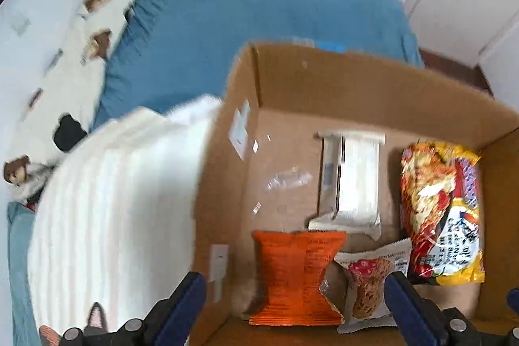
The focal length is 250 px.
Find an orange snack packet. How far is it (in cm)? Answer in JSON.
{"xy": [296, 277], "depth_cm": 20.7}
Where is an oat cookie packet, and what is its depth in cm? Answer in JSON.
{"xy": [368, 277], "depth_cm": 21.5}
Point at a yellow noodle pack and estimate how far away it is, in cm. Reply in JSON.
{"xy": [441, 213], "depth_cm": 22.5}
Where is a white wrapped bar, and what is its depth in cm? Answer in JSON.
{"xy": [352, 177], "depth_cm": 23.6}
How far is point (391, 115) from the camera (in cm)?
25.3
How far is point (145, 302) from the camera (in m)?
0.214
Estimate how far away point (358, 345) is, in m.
0.181
